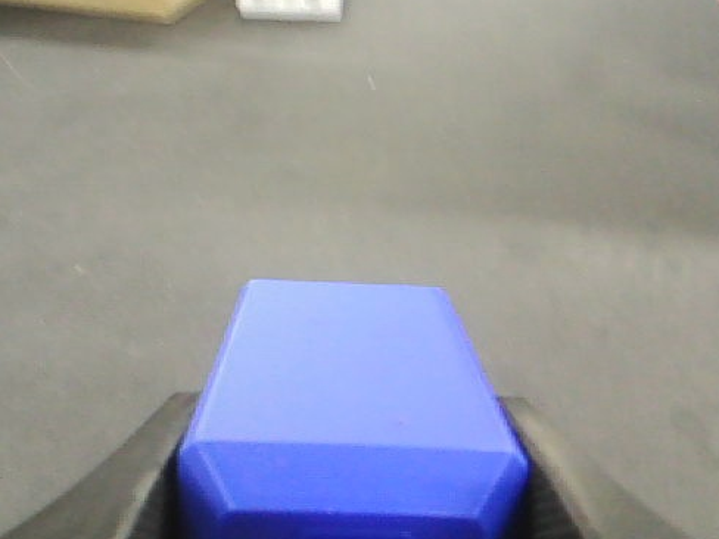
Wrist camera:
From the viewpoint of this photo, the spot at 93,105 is 75.5cm away.
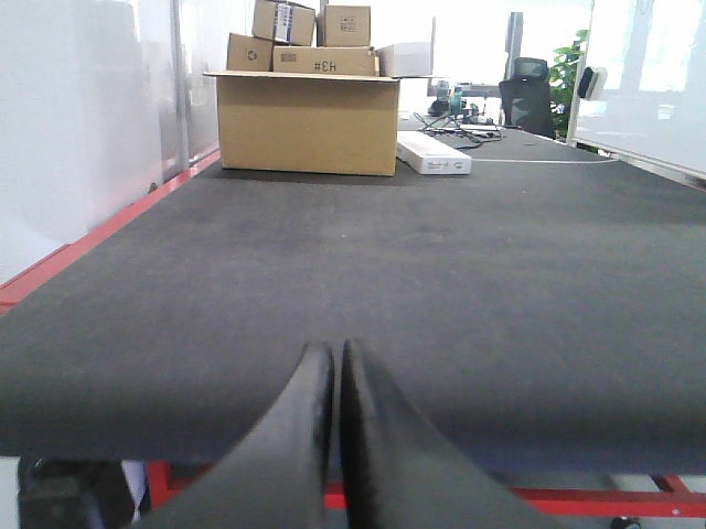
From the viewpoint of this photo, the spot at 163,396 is 45.5cm away.
